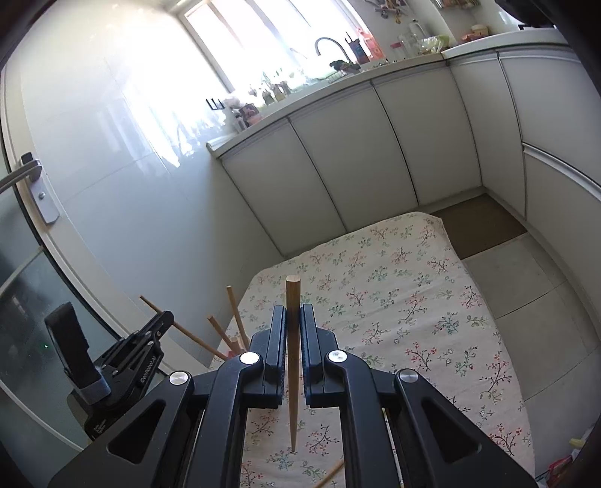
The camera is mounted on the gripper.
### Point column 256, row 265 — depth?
about 42.9 inches

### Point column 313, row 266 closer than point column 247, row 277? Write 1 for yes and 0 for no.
1

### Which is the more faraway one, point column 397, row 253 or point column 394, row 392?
point column 397, row 253

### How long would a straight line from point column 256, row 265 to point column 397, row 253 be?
about 28.0 inches

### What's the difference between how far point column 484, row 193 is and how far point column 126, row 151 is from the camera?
about 13.1 inches

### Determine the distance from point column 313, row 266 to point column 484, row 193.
about 42.0 inches

